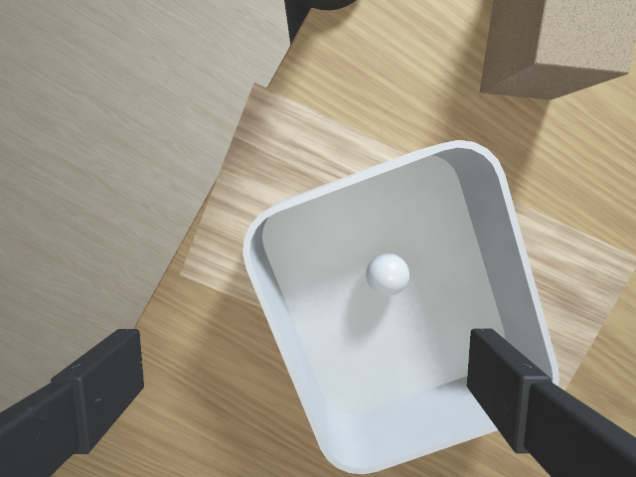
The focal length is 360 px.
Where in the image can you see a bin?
(410, 341)

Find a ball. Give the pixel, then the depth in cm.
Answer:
[388,274], 32.8 cm

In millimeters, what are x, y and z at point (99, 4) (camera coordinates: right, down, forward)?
(-725, -778, 1185)

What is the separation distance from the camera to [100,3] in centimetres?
118.5

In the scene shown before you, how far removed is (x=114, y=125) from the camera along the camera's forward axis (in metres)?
1.246

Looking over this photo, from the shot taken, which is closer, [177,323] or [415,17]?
[415,17]

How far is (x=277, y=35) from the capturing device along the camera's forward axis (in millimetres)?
1213

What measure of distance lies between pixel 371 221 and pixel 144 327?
0.263 metres

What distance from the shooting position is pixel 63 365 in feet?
4.527

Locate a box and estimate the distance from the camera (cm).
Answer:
[556,46], 26.0 cm

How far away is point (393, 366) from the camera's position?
0.387 m

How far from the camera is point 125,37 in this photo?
1.203 m

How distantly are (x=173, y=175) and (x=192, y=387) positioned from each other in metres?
1.042

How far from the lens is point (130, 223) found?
4.267 feet

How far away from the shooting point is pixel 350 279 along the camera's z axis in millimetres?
371

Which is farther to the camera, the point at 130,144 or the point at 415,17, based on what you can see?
the point at 130,144

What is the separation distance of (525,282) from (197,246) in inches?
12.06

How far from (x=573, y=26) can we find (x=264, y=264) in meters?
0.306

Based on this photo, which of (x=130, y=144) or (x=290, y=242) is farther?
(x=130, y=144)

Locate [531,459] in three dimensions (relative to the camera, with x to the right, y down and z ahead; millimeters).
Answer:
(247, 256, 413)
